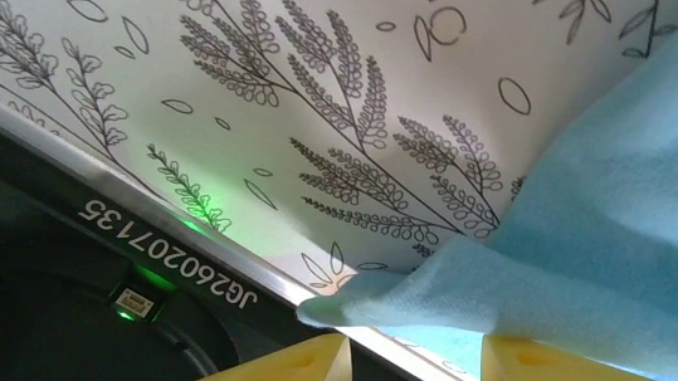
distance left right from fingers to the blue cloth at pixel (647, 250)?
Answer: Should be 1.6 inches right.
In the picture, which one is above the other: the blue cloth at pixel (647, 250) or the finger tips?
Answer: The blue cloth at pixel (647, 250) appears above the finger tips in the picture.
